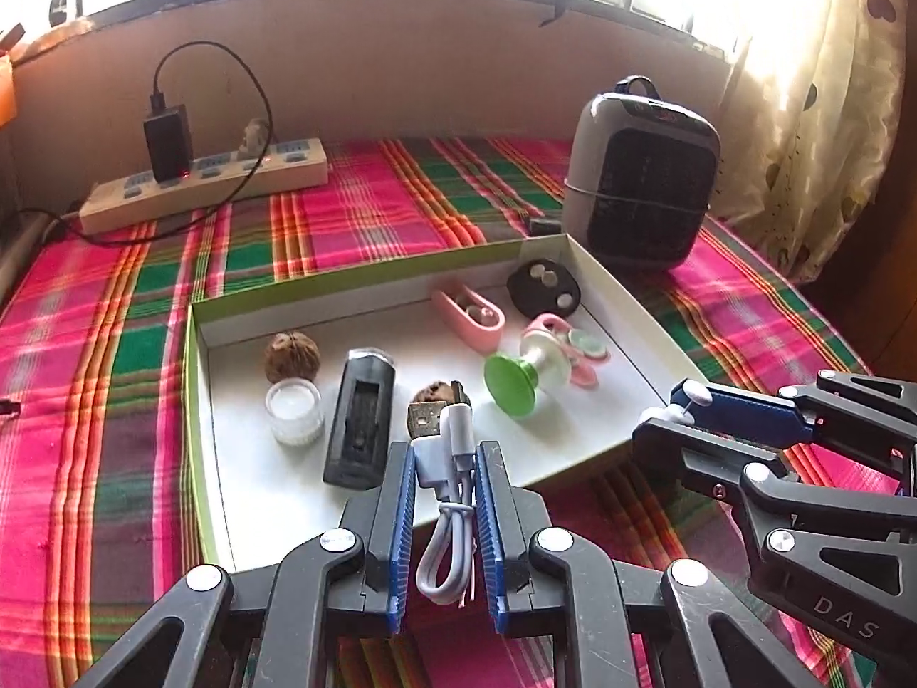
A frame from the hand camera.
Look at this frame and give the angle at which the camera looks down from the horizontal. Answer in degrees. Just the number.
45

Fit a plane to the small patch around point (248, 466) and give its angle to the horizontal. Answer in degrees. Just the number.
2

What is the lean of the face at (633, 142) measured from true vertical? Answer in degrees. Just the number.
7

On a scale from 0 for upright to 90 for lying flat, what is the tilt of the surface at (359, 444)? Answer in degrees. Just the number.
80

